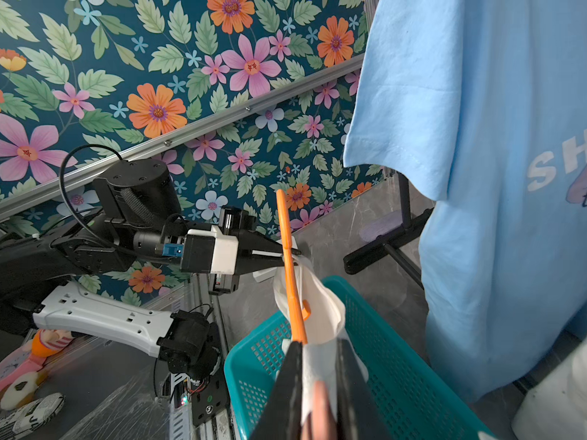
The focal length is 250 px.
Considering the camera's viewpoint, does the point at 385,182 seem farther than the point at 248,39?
Yes

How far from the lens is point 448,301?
295 millimetres

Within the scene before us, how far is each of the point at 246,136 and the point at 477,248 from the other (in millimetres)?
616

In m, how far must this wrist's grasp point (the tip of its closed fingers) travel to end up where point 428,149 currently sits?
0.164

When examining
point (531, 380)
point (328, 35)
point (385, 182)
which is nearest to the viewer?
point (531, 380)

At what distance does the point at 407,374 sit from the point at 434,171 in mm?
334

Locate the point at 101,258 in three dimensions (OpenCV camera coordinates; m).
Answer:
(-0.238, 0.044, 0.330)

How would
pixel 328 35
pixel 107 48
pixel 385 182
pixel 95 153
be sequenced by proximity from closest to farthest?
pixel 107 48 → pixel 95 153 → pixel 328 35 → pixel 385 182

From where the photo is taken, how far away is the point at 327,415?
64 mm

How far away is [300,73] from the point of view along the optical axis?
26.72 inches

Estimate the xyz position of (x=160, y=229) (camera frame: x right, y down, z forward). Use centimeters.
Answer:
(-15.6, 1.0, 30.7)

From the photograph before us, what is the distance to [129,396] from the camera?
1.945 feet

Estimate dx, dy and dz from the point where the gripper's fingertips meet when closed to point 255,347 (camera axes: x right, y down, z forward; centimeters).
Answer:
(-7.8, 17.8, 38.7)

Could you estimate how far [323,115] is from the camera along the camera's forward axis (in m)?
0.764

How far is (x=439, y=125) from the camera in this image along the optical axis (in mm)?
170

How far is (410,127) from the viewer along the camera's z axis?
0.186 meters

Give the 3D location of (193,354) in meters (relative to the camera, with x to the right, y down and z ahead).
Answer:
(-0.187, 0.237, 0.490)

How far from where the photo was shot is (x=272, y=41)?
0.621 metres

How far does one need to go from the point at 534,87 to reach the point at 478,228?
0.118 m

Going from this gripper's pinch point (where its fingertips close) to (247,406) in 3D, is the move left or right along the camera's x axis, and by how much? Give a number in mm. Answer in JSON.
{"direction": "left", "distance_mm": 81}

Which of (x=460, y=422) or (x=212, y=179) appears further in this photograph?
(x=212, y=179)

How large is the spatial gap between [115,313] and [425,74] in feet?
1.792

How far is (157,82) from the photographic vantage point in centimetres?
57.9

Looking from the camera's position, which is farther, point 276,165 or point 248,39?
point 276,165

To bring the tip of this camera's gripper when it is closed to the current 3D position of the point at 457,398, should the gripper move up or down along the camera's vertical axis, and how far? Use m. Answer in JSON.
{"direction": "down", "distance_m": 0.171}

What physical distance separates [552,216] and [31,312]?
0.686 m

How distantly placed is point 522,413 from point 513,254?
0.255 m
